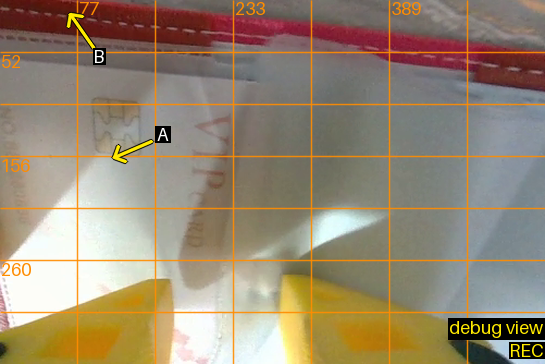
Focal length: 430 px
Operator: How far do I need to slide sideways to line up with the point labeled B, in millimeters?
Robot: left by 28
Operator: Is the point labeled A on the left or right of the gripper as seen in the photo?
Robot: left
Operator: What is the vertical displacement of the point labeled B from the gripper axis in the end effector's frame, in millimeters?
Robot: up by 59
